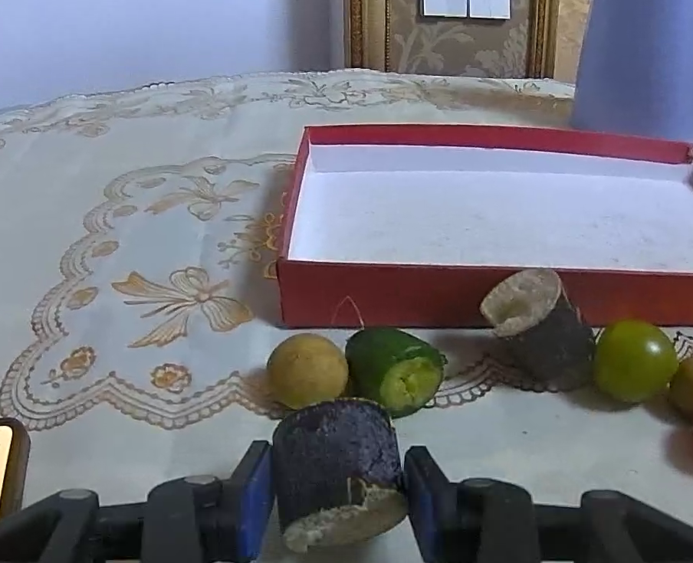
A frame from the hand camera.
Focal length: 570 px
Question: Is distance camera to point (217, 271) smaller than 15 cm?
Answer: No

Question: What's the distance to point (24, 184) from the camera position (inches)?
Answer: Roughly 16.5 in

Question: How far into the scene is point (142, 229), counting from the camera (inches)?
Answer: Roughly 13.4 in

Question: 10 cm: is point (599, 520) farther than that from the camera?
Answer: No

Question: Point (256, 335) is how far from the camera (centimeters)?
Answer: Roughly 25.0 cm

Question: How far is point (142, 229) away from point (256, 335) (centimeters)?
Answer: Roughly 13.7 cm

